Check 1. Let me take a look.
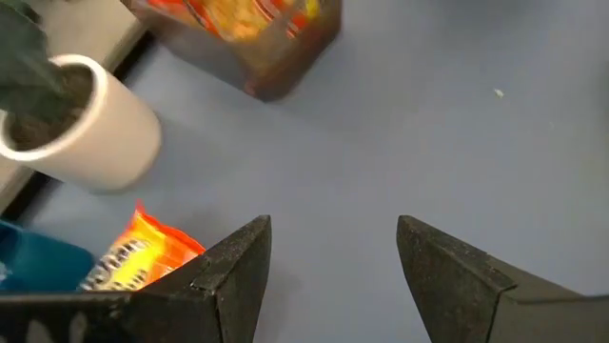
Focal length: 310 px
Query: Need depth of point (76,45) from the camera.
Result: Its depth is about 371 millimetres.
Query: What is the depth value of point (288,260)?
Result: Somewhere near 227 millimetres.
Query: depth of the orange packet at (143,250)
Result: 224 millimetres from the camera.
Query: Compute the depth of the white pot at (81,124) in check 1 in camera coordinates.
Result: Somewhere near 224 millimetres.
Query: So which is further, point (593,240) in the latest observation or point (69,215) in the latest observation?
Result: Point (69,215) in the latest observation, by depth.
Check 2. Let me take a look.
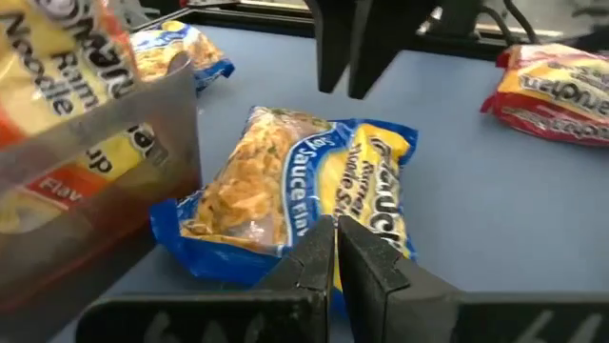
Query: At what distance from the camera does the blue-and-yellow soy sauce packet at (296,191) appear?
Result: It's 144 millimetres away.
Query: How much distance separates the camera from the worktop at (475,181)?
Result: Depth: 203 millimetres.
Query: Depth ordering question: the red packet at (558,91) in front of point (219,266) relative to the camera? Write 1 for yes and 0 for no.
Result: 0
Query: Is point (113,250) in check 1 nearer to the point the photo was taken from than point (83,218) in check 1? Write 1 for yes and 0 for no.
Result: 1
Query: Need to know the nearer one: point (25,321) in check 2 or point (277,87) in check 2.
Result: Point (25,321) in check 2 is the nearer one.
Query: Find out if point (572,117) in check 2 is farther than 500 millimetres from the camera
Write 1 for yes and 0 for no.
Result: 0
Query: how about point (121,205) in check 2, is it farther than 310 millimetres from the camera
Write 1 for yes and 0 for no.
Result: 0
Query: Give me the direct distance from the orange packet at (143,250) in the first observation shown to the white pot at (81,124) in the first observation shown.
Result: roughly 103 millimetres
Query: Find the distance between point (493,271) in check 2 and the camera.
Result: 151 millimetres.
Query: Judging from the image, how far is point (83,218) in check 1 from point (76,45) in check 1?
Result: It comes to 230 millimetres.
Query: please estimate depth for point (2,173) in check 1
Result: Its depth is about 299 millimetres.
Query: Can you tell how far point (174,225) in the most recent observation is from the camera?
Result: It's about 134 millimetres away.
